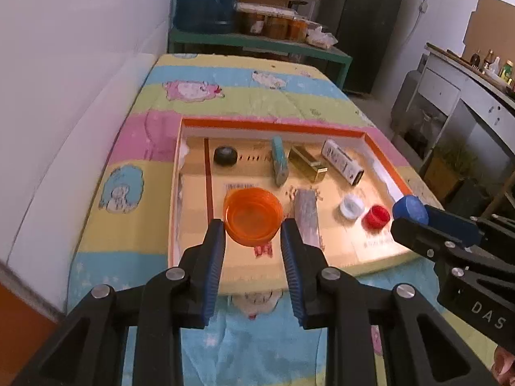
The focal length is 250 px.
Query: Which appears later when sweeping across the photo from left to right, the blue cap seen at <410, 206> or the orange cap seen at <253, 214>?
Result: the blue cap
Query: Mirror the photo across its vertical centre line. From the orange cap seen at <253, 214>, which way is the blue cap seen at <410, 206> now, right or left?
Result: left
